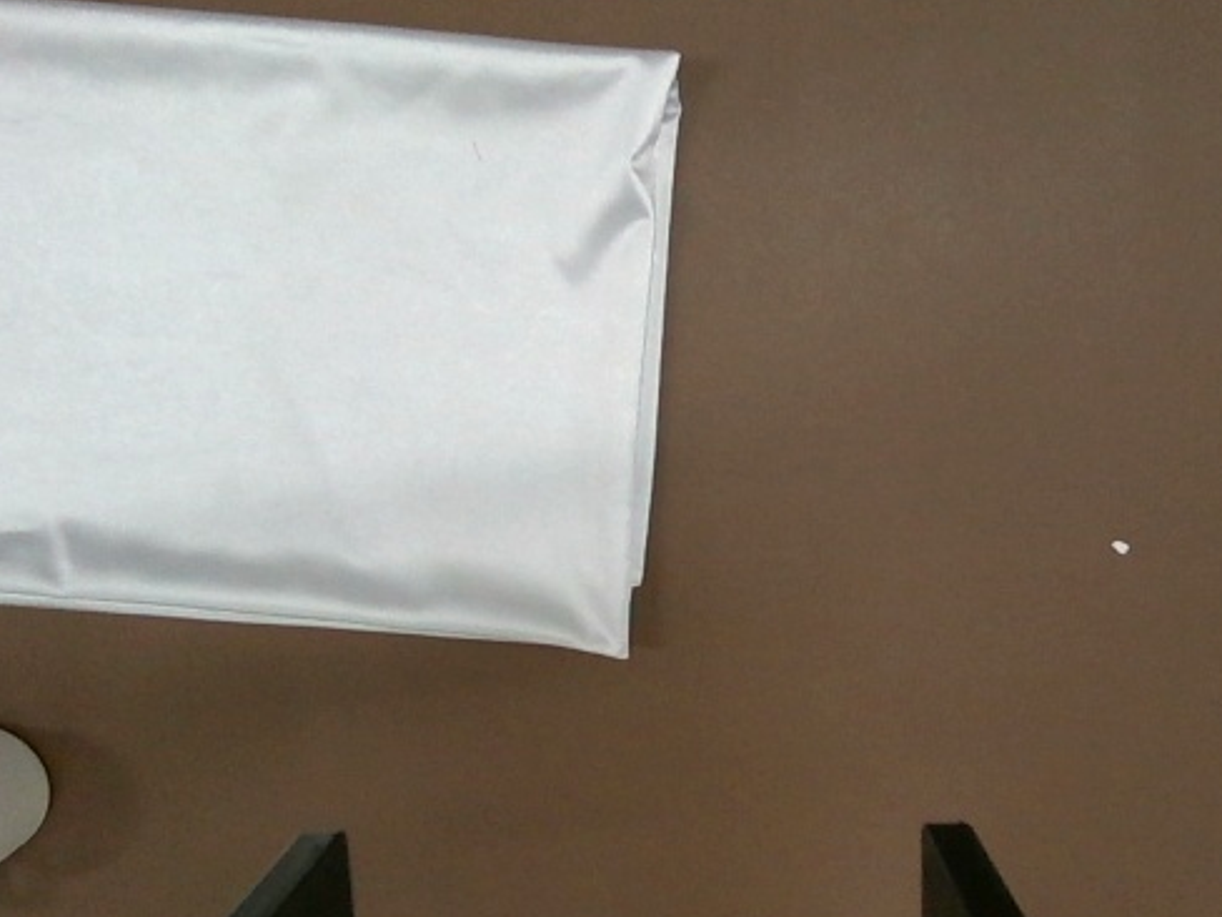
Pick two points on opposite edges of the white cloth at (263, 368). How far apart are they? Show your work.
Physical size ≈ 34.9 cm
Opposite edges: (243, 619), (292, 20)
Apparent size = √((292 - 243)² + (619 - 20)²) = 601 px
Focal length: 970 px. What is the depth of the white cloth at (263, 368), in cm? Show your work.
Distance from the camera = focal length · physical size / apparent size = 970 · 34.9 / 601 = 56.3 cm
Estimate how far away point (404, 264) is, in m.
0.562
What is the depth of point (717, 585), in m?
0.597
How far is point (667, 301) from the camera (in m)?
0.570
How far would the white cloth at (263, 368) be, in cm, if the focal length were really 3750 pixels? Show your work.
Distance from the camera = focal length · physical size / apparent size = 3750 · 34.9 / 601 = 217.8 cm
